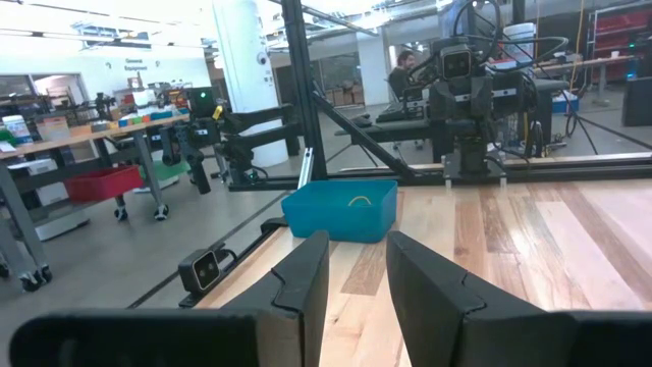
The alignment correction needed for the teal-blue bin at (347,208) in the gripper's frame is 0.019 meters to the right and 0.160 meters down.
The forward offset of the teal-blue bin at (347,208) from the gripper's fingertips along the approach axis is 0.377 meters.
